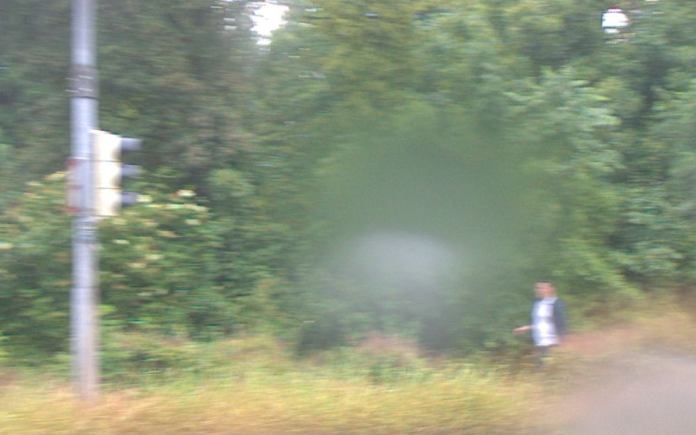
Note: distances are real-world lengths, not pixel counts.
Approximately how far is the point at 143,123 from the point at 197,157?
5193mm

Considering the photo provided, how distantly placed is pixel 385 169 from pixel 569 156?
4.53m

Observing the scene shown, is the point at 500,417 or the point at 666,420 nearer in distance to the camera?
the point at 500,417

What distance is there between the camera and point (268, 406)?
12.9 m

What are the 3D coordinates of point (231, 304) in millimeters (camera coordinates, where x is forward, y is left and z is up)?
(21214, 2019, -1420)

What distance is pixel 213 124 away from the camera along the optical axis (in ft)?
75.4

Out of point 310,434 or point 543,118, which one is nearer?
point 310,434

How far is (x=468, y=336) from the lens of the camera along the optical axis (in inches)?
815

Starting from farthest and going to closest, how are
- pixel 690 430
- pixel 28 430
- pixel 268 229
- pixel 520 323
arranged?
pixel 268 229 → pixel 520 323 → pixel 690 430 → pixel 28 430

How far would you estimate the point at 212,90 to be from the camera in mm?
23274

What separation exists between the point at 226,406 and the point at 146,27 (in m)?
11.5

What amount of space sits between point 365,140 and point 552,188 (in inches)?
137

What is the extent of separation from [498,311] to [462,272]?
216 cm

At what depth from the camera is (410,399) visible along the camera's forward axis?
526 inches

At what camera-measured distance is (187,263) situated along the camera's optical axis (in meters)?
21.2

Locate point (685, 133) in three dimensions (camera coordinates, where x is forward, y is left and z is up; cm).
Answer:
(2418, -650, 154)

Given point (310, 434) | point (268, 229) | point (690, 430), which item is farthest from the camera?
point (268, 229)

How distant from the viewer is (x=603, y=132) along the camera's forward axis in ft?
88.2

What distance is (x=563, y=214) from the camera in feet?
71.5

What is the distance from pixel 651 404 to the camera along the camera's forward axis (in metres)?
14.7

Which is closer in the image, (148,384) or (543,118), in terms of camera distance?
(148,384)

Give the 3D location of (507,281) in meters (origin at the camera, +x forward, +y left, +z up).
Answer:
(21.03, -2.71, -1.05)

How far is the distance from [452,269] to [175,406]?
27.1 ft
